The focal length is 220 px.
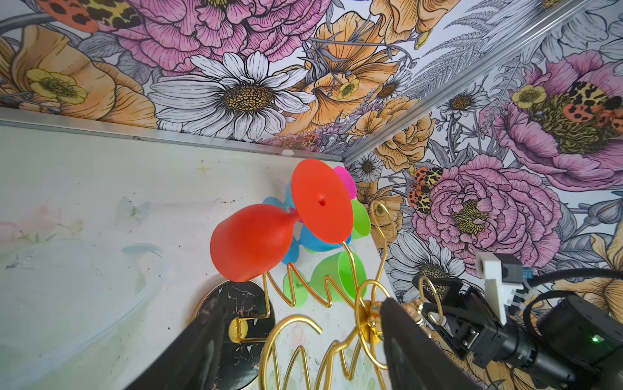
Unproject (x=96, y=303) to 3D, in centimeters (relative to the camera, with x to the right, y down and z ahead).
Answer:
(-27.5, 14.4, 29.2)

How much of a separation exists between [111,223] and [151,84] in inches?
8.65

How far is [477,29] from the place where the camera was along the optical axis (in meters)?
0.527

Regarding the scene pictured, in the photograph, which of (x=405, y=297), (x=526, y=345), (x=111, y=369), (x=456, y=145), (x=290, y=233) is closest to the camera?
(x=290, y=233)

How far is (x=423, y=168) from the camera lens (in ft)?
2.540

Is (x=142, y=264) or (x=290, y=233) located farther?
(x=142, y=264)

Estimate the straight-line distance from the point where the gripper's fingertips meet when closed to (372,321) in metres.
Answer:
0.133

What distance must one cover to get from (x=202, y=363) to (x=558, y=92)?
0.881 metres

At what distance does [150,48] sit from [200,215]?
265 millimetres

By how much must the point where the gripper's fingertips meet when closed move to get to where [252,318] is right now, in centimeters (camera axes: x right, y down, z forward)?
(-9.1, 16.9, 30.0)

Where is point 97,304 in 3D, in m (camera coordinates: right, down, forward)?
(-0.274, 0.145, 0.292)

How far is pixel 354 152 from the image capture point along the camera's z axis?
0.925 metres

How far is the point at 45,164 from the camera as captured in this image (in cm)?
31.1

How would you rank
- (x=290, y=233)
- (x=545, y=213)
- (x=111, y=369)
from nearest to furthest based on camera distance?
(x=290, y=233) < (x=111, y=369) < (x=545, y=213)

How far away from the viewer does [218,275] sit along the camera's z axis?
1.334 feet

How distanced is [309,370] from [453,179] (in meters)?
0.663

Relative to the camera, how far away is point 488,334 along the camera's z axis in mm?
294

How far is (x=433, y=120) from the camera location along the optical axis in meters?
0.749

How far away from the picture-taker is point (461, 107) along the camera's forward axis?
2.279 ft

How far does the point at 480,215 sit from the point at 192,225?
792 millimetres

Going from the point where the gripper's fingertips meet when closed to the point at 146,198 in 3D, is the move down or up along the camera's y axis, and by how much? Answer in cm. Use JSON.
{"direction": "up", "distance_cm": 3.4}

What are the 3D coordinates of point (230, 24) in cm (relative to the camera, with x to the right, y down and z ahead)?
(-10.9, -22.9, 32.8)

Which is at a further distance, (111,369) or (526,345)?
(526,345)

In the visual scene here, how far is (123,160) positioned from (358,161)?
79.2 centimetres

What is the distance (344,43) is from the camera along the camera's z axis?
431mm

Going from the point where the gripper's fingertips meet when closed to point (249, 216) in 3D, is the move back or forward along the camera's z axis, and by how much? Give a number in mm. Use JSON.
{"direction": "forward", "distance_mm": 147}
